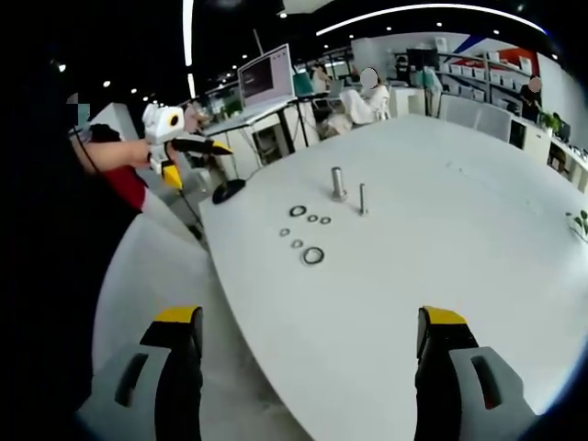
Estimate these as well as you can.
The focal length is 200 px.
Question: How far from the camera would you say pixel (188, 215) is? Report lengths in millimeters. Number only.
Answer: 1038

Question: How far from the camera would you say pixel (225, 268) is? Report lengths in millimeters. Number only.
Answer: 312

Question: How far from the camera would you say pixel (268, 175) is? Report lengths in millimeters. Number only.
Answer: 548

